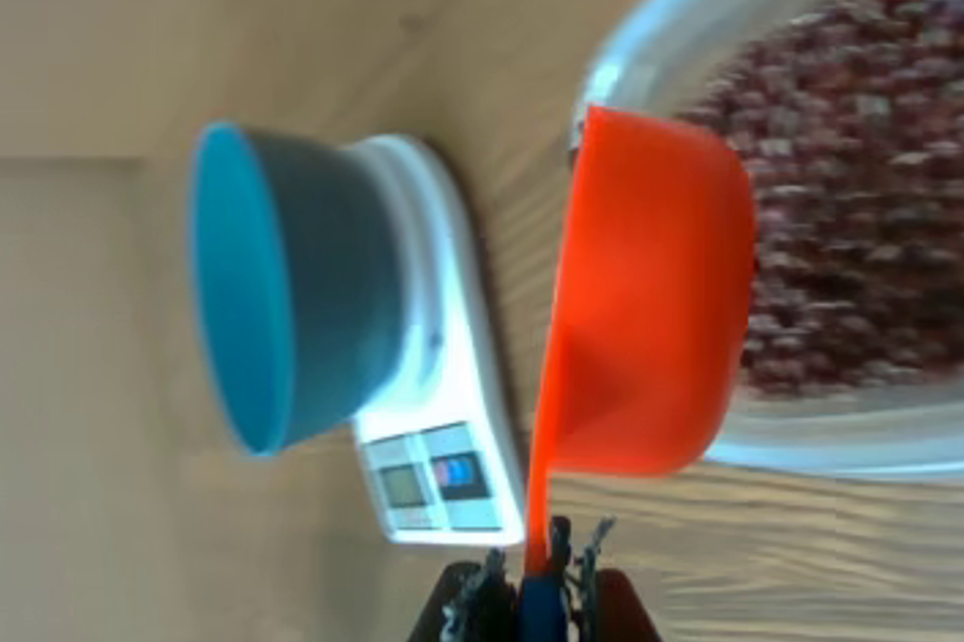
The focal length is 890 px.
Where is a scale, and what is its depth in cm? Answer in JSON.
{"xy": [430, 424], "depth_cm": 45.6}
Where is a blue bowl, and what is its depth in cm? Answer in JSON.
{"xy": [290, 233], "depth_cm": 37.8}
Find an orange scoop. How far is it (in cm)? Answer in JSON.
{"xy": [648, 318], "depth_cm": 12.4}
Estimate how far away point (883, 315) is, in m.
0.210
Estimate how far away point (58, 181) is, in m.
1.081
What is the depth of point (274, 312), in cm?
51.8
